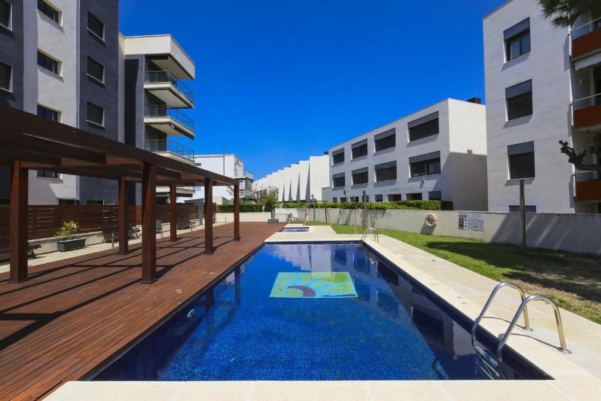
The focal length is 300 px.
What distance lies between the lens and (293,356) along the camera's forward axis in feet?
13.4

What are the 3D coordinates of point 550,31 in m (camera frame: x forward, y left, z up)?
(14.58, -12.34, 8.33)

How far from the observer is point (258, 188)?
6153 centimetres

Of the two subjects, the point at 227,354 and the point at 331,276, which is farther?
the point at 331,276

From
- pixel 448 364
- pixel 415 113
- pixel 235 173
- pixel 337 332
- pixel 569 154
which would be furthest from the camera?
pixel 235 173

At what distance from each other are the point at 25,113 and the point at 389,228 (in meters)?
19.1

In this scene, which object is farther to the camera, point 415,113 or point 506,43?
point 415,113

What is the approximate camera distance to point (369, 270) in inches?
363

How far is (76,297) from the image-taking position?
5.80 m

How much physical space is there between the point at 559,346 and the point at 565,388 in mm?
1041

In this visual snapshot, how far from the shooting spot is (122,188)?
33.3 ft

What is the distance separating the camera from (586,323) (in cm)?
450

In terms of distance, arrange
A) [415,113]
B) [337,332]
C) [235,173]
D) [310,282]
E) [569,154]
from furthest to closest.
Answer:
[235,173]
[415,113]
[569,154]
[310,282]
[337,332]

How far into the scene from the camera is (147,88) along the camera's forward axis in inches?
869

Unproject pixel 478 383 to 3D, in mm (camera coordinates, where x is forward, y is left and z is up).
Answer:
(3096, -1858, -1910)

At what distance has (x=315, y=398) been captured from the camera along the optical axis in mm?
2811

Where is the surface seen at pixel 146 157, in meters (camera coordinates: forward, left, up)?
(6.56, 3.42, 0.95)

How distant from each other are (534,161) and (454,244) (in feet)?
22.8

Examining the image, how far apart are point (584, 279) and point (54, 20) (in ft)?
77.7

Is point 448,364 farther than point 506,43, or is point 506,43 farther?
point 506,43

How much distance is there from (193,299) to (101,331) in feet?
6.32

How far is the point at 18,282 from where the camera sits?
22.4 feet

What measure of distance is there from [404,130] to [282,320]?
25.4 meters
